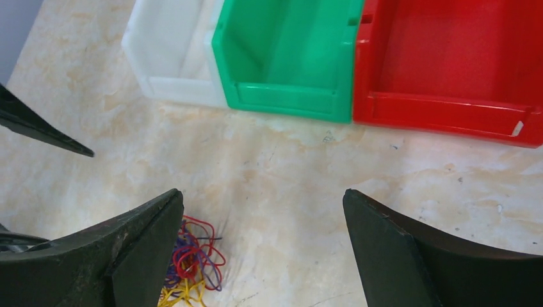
the white bin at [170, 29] lateral position vs fingertips (inches): 4.6 left
fingertips to the white bin along approach axis (inches): 9.8
